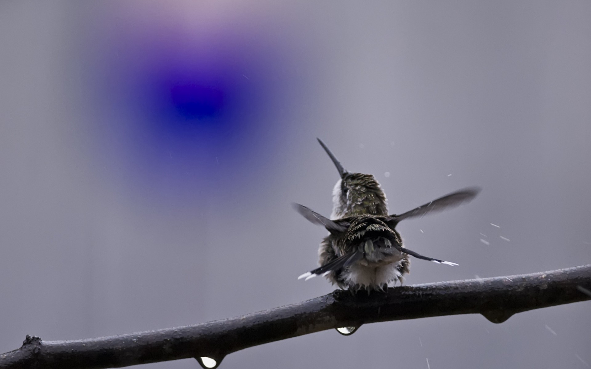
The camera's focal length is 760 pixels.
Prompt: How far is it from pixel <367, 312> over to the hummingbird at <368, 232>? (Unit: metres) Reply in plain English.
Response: distance from pixel <367, 312> to the hummingbird at <368, 232> is roughly 0.035 meters

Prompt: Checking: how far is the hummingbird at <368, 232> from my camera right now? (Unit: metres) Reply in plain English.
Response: The hummingbird at <368, 232> sits 0.285 meters from the camera.

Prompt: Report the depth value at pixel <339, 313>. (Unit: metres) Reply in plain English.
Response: The picture puts pixel <339, 313> at a depth of 0.257 meters.

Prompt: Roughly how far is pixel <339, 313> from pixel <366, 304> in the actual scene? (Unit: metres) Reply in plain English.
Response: Measured in 3D, the distance from pixel <339, 313> to pixel <366, 304> is 0.011 meters.

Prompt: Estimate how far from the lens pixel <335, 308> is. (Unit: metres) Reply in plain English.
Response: Measured from the camera, pixel <335, 308> is 0.257 meters away.

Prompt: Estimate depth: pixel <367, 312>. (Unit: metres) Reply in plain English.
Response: The z-distance from the camera to pixel <367, 312> is 0.261 meters.

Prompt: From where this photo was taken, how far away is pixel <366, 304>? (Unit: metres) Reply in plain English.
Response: Relative to the camera, pixel <366, 304> sits at a depth of 0.263 meters.

